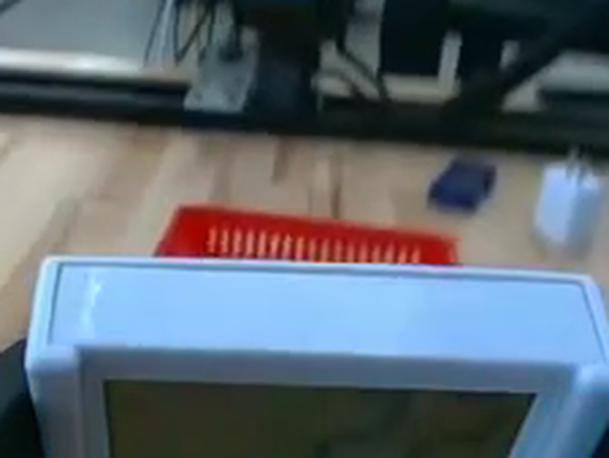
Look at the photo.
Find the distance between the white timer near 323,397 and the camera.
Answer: approximately 90 mm
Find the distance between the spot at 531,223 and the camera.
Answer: approximately 631 mm
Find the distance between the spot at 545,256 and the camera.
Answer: approximately 592 mm
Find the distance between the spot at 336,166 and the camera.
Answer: approximately 691 mm
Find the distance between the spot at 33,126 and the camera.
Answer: approximately 713 mm
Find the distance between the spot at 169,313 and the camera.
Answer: approximately 87 mm
